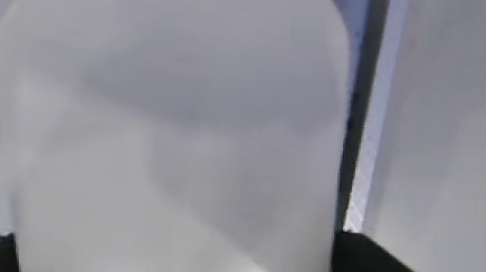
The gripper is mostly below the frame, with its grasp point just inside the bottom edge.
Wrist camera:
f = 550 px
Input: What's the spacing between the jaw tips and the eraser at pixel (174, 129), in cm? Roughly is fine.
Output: 4 cm
